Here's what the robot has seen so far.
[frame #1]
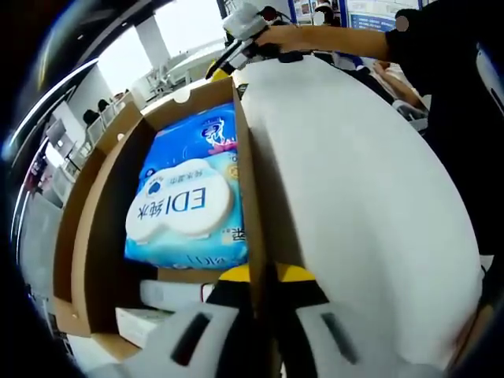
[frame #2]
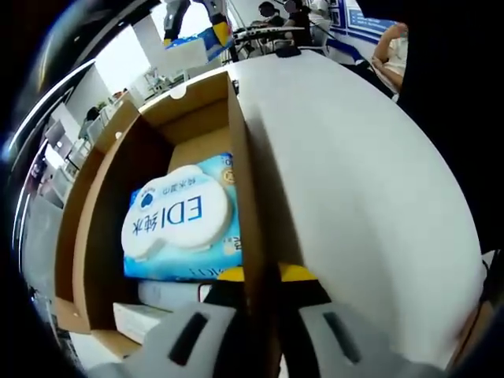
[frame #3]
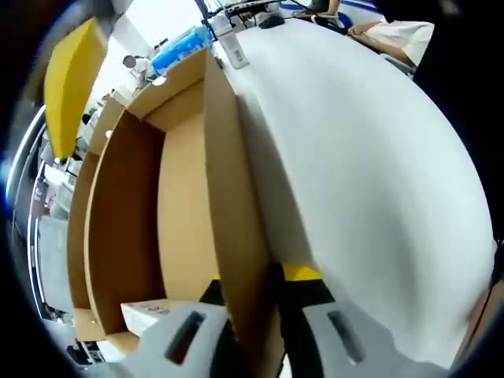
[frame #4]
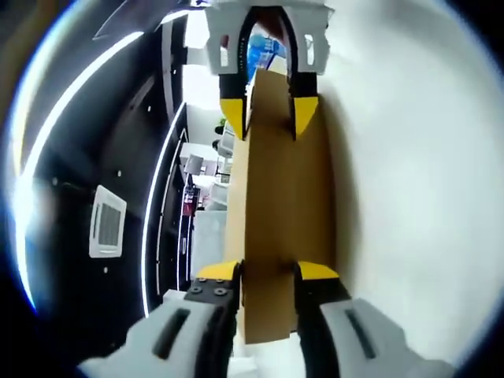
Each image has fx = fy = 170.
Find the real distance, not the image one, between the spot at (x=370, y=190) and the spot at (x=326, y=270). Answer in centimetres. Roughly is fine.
7cm
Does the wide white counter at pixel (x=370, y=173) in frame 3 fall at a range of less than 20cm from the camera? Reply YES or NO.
YES
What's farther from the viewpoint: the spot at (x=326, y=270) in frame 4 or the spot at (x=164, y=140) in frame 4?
The more distant is the spot at (x=164, y=140) in frame 4.
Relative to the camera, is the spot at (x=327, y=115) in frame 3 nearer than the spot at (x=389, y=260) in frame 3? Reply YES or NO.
NO
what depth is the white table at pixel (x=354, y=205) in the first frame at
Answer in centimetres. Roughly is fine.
The camera is 15cm from the white table at pixel (x=354, y=205) in the first frame.
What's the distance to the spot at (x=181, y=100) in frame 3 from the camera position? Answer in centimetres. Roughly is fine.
The camera is 19cm from the spot at (x=181, y=100) in frame 3.
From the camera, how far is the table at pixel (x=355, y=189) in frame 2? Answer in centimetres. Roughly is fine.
I'd estimate 16cm.
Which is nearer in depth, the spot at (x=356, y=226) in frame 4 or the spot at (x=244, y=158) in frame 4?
The spot at (x=356, y=226) in frame 4 sits closer.
